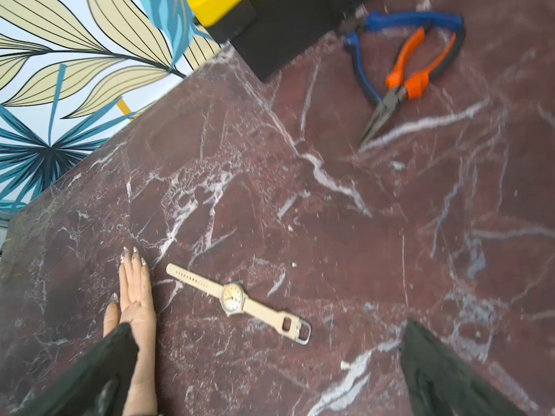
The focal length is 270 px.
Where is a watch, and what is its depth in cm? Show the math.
Location: (232, 298)
Endpoints: (230, 315), (244, 290)
Size in the image = sqrt((244 - 230)**2 + (315 - 290)**2) = 29 px
Real size ~ 3.2 cm
Depth = focal length * real size / size in the image = 270 * 3.2 / 29 = 29.8 cm
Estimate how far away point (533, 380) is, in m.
0.20
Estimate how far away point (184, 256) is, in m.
0.40
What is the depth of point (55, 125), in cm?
58.8
